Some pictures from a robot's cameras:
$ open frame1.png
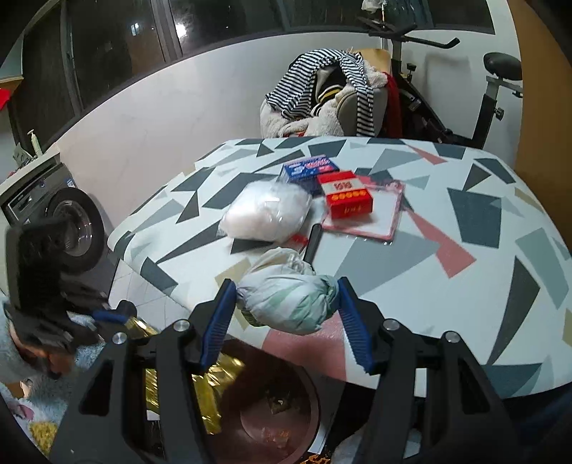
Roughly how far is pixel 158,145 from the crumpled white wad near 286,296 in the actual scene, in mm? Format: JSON {"answer_mm": 1303}
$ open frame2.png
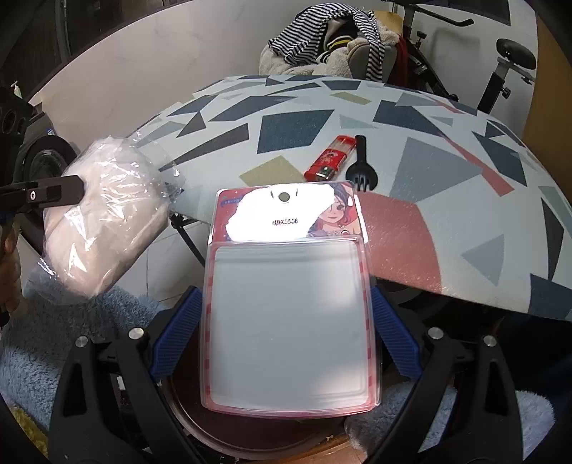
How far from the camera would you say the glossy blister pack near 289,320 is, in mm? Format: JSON {"answer_mm": 108}
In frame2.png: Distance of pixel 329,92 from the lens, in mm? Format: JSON {"answer_mm": 389}
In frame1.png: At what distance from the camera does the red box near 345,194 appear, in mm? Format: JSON {"answer_mm": 272}
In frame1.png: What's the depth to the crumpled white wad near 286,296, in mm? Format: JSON {"answer_mm": 99}
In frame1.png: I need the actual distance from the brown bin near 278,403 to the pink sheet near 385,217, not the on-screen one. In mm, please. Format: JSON {"answer_mm": 505}
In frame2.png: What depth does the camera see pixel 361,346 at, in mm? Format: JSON {"answer_mm": 97}
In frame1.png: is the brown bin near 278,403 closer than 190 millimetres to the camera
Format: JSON {"answer": false}
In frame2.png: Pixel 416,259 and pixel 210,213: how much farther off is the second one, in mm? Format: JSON {"answer_mm": 55}
